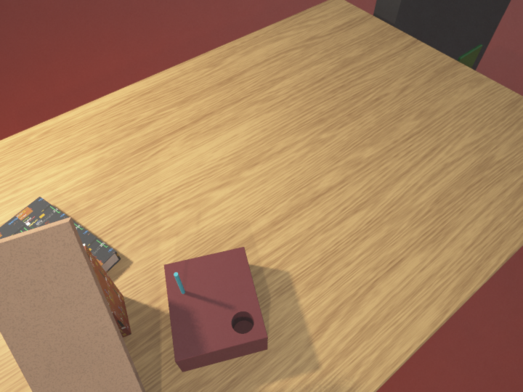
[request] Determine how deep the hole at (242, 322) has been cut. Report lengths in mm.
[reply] 32
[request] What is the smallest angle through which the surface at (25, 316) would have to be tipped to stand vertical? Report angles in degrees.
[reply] 37
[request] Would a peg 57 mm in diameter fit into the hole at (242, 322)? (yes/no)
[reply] no
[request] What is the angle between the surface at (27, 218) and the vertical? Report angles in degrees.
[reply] 90
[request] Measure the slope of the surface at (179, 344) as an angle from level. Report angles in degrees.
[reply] 0
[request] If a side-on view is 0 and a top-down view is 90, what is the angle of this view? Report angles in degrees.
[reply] 53
